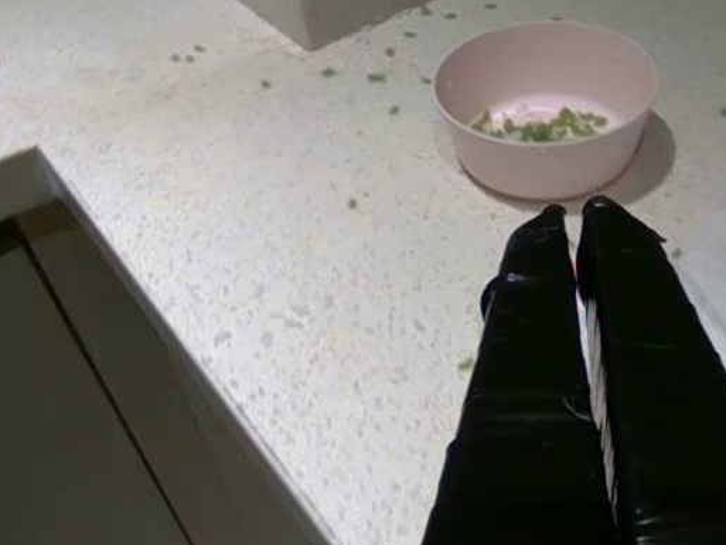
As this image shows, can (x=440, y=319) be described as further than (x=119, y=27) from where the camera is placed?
No

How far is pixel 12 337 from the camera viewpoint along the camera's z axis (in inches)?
25.60

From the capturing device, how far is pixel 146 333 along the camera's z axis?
2.301 ft

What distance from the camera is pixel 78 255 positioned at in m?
0.639

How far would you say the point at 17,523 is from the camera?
0.742 meters

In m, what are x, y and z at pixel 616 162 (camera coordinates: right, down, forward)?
(0.129, -0.056, 0.454)

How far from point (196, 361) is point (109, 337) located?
0.281 m

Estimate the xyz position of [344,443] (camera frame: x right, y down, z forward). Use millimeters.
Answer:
(-7, 71, 385)

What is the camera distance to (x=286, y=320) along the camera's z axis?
439 mm

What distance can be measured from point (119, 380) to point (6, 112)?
217 millimetres

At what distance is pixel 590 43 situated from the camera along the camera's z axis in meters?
0.510

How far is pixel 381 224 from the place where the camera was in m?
0.478

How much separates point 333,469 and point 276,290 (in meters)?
0.109

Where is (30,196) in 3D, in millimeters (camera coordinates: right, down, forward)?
(-197, -46, 591)

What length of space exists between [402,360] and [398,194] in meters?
0.116

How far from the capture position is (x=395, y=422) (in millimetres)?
387

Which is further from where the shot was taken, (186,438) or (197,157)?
(186,438)

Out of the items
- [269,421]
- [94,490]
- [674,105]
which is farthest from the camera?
[94,490]

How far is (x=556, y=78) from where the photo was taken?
526mm

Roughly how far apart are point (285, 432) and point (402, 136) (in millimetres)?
208

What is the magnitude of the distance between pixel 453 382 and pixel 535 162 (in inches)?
4.84

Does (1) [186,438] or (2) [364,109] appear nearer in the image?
(2) [364,109]

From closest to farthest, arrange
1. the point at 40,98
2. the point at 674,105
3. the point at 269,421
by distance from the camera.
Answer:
1. the point at 269,421
2. the point at 674,105
3. the point at 40,98
